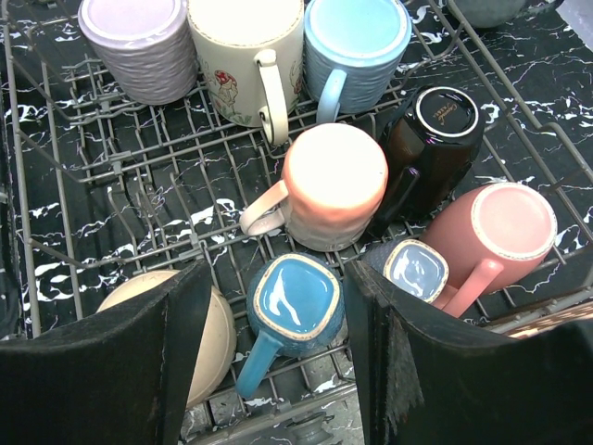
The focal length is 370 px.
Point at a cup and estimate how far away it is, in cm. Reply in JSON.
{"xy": [330, 189], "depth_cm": 26.8}
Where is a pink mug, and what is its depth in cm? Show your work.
Location: (495, 234)
Endpoints: (458, 199), (509, 284)
Apparent size = √((509 − 458)² + (284 − 199)²) = 99 px
True size ≈ 7.0 cm
Depth = focal length × true size / apparent size = 370 × 7.0 / 99 = 26.2 cm
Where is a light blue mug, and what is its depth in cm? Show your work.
Location: (357, 39)
Endpoints: (305, 61), (398, 61)
Apparent size = 398 − 305 = 93 px
True size ≈ 8.8 cm
Depth = focal length × true size / apparent size = 370 × 8.8 / 93 = 35.0 cm
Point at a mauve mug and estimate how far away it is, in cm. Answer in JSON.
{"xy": [141, 37], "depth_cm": 32.5}
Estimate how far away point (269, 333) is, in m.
0.231
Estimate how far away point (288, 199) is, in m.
0.285
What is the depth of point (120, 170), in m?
0.379
